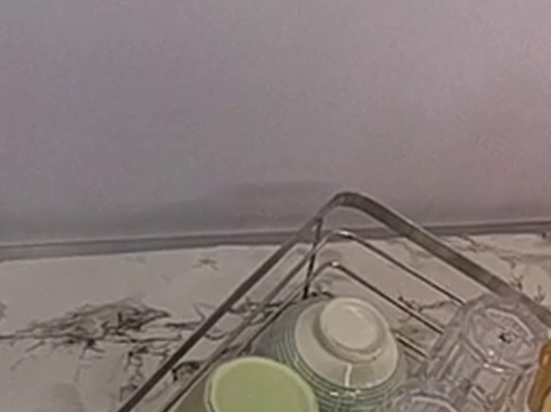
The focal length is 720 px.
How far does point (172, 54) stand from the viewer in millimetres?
491

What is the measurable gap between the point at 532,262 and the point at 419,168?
16.8 centimetres

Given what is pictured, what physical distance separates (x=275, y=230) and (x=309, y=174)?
6.2 cm

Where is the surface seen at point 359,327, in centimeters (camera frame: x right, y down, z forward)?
(5.4, 7.7, 45.7)

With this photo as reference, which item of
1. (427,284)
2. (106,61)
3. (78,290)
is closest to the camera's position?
(106,61)

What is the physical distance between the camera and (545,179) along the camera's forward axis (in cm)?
74.0

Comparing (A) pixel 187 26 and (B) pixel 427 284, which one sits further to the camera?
(B) pixel 427 284

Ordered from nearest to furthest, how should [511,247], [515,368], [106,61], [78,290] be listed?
[515,368] < [106,61] < [78,290] < [511,247]

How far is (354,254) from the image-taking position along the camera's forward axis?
0.643 m

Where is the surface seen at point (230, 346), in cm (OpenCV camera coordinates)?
(-3.3, 10.2, 51.9)

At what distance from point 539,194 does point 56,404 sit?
55.0cm

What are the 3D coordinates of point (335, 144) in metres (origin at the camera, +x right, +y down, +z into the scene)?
(0.050, -0.051, 0.604)

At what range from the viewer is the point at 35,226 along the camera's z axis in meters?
0.549

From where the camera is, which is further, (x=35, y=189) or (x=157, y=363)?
(x=35, y=189)

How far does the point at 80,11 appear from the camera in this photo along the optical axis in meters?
0.444

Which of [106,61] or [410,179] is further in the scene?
[410,179]

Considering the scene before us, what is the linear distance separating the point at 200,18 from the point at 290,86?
98 millimetres

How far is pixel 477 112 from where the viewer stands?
63.4 cm

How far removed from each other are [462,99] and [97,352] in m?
0.371

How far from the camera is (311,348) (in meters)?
0.447

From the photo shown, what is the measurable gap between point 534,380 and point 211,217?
309 mm

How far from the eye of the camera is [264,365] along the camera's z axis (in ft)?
1.167

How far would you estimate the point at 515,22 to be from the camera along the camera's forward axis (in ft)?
1.883
